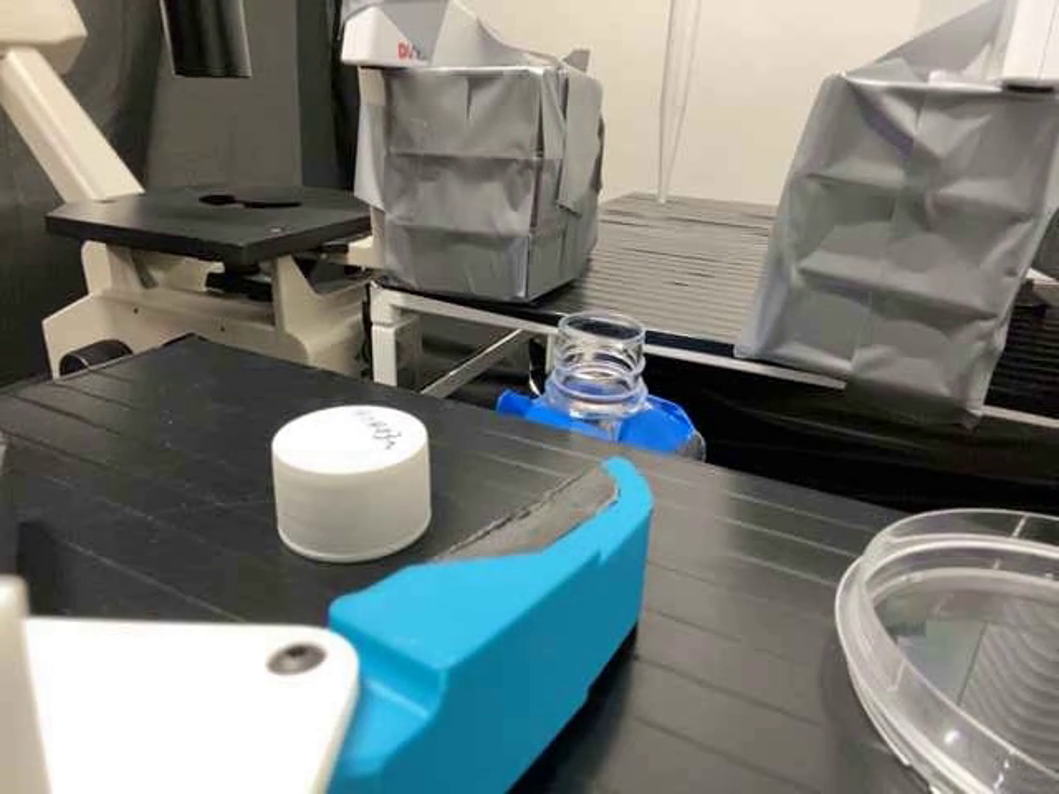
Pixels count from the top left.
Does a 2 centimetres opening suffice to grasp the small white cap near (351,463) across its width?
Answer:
No.
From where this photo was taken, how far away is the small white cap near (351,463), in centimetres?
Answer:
Roughly 17.0 centimetres.
